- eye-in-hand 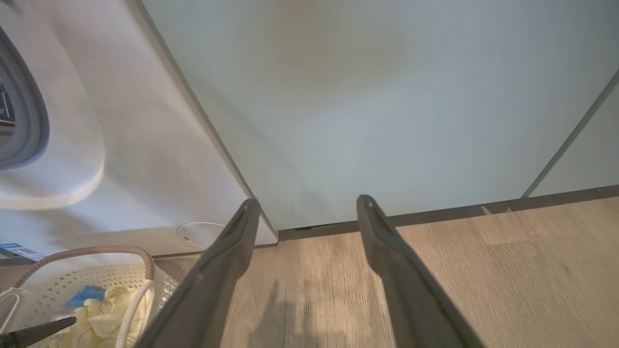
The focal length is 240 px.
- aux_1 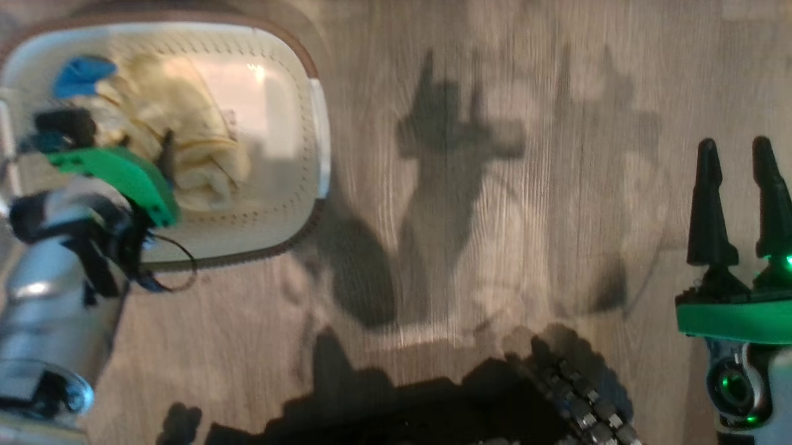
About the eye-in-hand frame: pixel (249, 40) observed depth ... 17.6 cm
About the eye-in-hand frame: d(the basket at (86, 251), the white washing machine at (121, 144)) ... 28.0 cm
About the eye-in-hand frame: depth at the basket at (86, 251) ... 38.8 cm
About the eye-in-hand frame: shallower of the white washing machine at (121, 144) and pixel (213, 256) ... Pixel (213, 256)
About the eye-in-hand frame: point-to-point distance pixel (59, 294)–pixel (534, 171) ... 82.4 cm
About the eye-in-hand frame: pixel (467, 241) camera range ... 42.3 cm
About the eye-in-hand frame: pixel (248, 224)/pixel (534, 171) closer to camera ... Pixel (248, 224)
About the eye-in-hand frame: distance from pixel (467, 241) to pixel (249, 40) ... 47.5 cm
